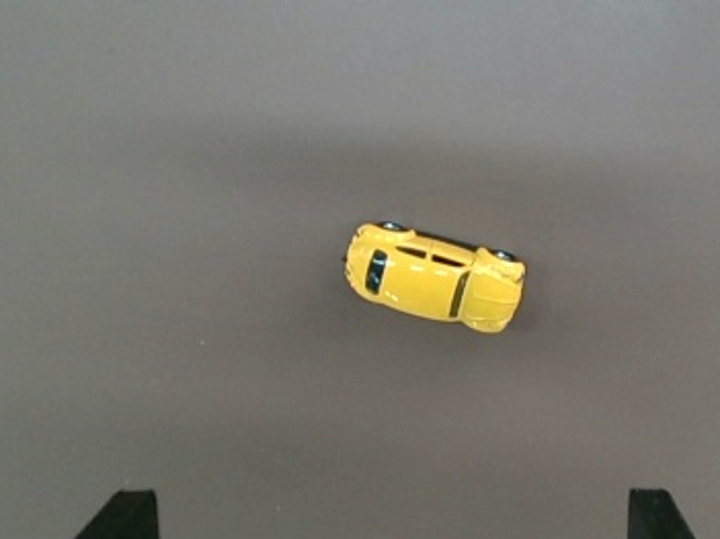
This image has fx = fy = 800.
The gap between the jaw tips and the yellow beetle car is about 29.3 centimetres.
